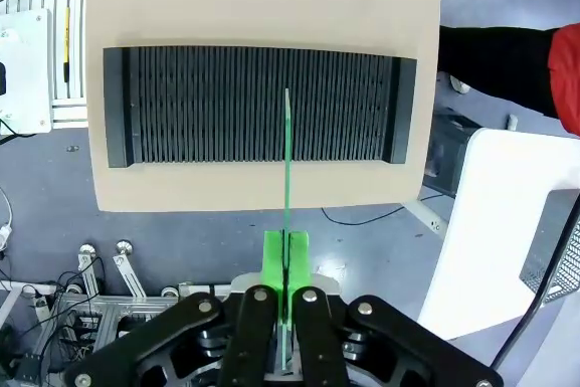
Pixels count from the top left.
How broad is the slotted rack? (Unit: m) Answer: 0.178 meters
What's the camera's distance to the slotted rack? (Unit: m) Answer: 0.523 meters
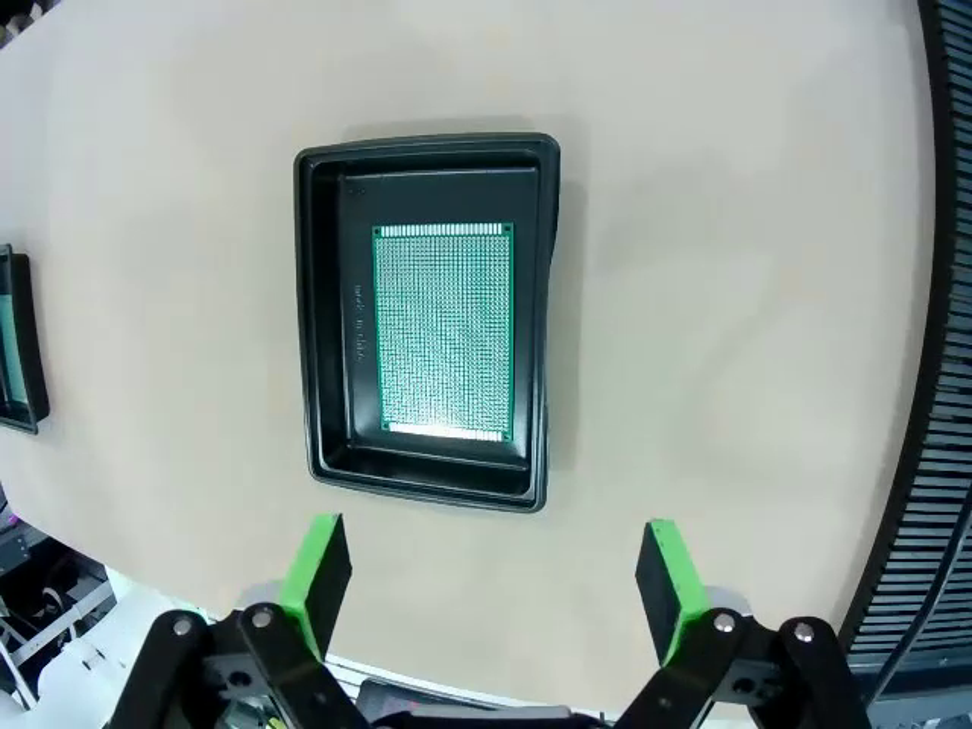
What's the camera's distance to the boards? (Unit: m) Answer: 0.295 meters
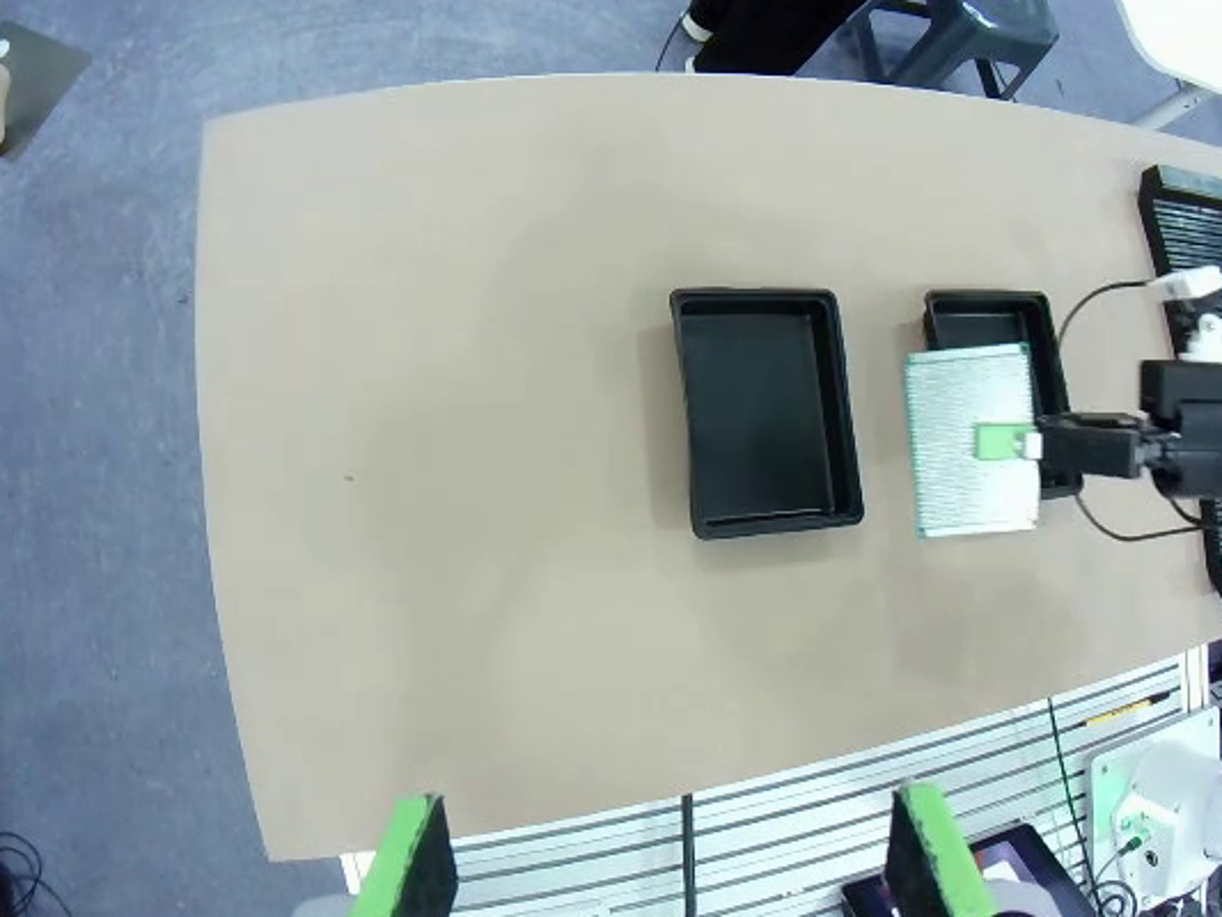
What's the camera's distance to the trays? (Unit: m) Answer: 0.646 meters
